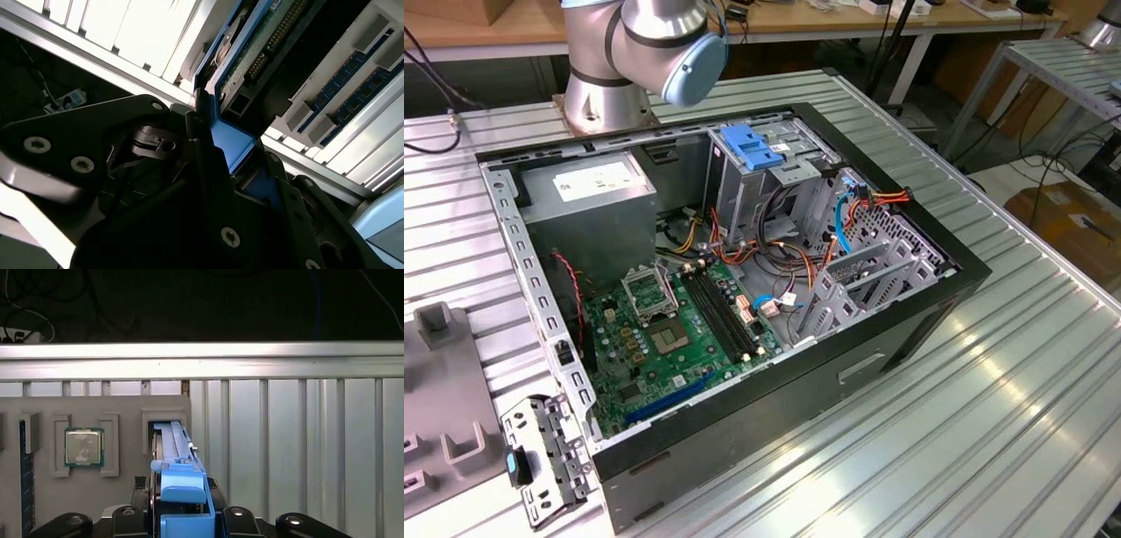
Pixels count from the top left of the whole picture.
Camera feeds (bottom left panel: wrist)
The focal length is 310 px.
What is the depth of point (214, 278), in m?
1.15
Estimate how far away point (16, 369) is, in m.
0.31
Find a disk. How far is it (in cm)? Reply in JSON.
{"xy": [173, 441], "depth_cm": 20.2}
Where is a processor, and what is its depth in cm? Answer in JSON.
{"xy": [83, 448], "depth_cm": 29.0}
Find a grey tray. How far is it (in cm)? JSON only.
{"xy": [121, 409], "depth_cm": 30.2}
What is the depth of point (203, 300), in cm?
115.3
